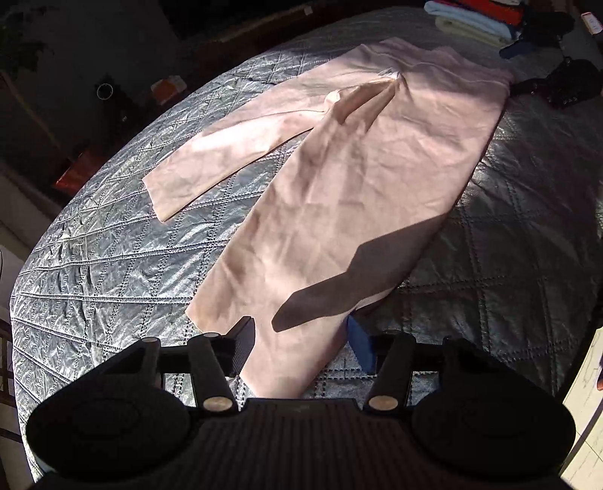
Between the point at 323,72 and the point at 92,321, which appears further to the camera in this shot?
the point at 323,72

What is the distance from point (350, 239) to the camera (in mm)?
195

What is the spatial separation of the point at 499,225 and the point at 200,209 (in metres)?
0.262

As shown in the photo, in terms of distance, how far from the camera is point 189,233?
248 mm

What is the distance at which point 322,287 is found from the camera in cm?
18.2

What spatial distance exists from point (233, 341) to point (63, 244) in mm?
430

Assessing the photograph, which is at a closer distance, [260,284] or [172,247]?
[260,284]

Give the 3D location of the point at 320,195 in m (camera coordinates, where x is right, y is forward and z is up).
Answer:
(0.016, 0.221, 0.048)

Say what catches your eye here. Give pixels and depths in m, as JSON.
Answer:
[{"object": "gray quilt", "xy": [113, 271], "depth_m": 0.256}, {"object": "pink pants", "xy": [351, 196], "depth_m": 0.215}]

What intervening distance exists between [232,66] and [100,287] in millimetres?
975

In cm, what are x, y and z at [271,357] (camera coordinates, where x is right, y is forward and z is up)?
(-1.8, 16.8, -6.4)

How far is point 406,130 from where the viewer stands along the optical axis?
0.236 metres

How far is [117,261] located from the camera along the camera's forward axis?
0.262 m

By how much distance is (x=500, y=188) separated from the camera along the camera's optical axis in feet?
0.594

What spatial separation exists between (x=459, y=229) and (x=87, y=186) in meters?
0.579

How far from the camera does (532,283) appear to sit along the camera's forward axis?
0.458 ft

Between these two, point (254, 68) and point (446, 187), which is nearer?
point (446, 187)

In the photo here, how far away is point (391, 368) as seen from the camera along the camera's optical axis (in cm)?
7.5
